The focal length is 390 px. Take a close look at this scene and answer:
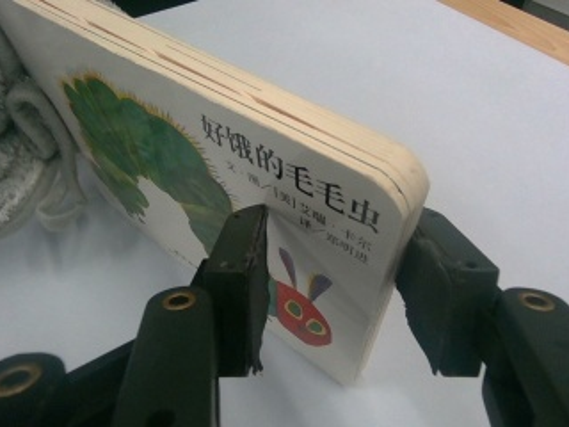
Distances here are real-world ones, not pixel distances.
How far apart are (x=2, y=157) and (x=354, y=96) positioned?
225mm

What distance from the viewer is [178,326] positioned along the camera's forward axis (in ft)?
0.208

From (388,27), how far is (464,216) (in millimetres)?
226

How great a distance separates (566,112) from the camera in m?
0.268

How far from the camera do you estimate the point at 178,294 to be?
71 mm

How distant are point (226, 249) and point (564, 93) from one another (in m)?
0.317

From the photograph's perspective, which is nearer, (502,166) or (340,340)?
(340,340)

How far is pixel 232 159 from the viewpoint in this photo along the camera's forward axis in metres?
0.089

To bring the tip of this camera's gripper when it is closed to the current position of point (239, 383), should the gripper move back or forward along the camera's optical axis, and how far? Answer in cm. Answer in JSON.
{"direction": "forward", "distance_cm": 5.9}

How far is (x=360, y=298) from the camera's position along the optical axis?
9.4 centimetres

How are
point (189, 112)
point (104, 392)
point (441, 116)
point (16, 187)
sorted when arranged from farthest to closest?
point (441, 116), point (16, 187), point (189, 112), point (104, 392)

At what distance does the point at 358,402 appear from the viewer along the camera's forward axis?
16.2cm

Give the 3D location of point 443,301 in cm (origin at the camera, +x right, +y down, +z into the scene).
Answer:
(3.1, 1.7, 7.3)

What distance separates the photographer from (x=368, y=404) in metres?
0.161

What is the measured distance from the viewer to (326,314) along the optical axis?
0.382 feet

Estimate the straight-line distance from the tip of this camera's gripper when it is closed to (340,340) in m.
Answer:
0.037

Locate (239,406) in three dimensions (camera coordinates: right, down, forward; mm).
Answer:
(-19, 83, 165)

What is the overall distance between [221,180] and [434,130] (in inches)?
8.30

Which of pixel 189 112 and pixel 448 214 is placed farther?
pixel 448 214

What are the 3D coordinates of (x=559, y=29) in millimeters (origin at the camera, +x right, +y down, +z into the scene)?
(268, -180, 366)

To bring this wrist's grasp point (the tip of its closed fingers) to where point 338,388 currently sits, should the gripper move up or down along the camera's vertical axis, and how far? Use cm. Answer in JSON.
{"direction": "down", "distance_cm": 6.8}

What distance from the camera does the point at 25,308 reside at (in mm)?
202

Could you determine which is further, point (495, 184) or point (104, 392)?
point (495, 184)

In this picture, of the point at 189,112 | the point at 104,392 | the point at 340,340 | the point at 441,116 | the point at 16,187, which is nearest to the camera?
the point at 104,392

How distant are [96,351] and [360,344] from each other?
13.4 cm

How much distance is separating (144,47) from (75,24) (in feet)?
0.076

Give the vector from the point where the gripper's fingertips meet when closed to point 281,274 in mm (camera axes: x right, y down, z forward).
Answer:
(-13, 10, 8)
